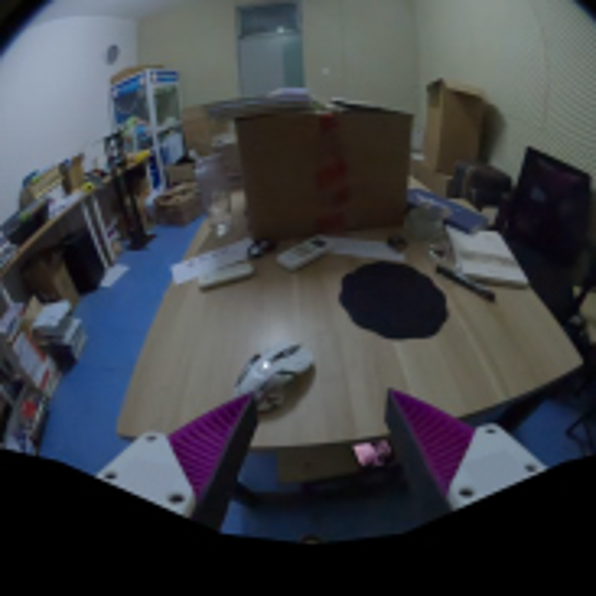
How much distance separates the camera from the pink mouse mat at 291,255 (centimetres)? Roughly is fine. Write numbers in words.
Not in the image.
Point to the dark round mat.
392,298
